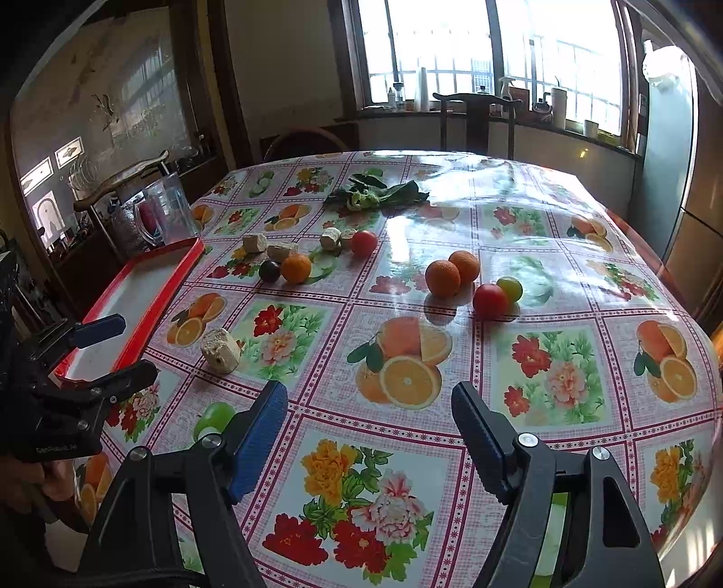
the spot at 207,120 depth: 1234 millimetres
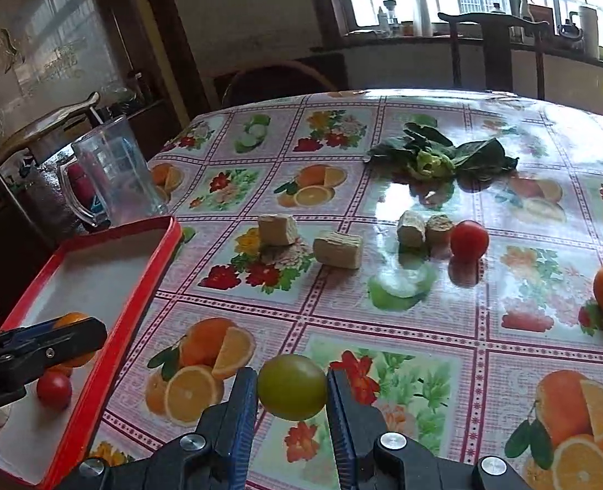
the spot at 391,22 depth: 1325 millimetres
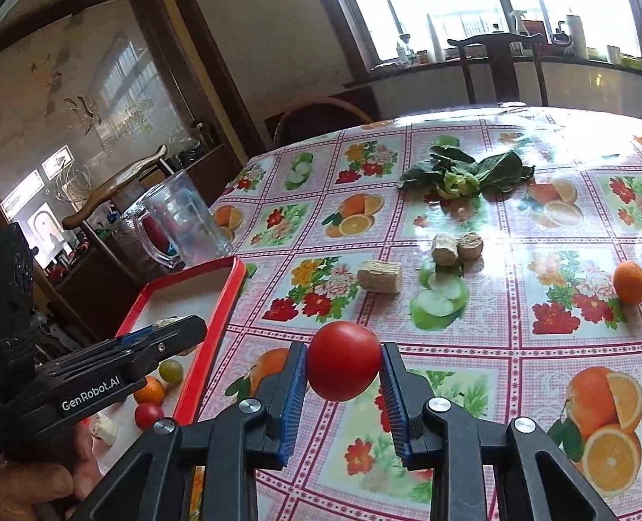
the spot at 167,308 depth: 381 millimetres
